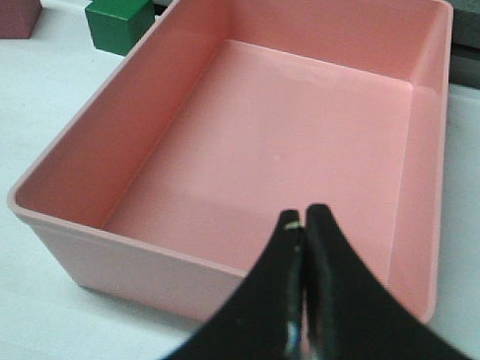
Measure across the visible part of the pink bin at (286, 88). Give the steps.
True size ~ 24.9 cm
Edges: (66, 128), (442, 150)
Size in pixels = sqrt((442 - 66)**2 + (150 - 128)**2) = 377 px
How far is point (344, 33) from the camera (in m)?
0.51
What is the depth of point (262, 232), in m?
0.38
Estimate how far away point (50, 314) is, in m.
0.33
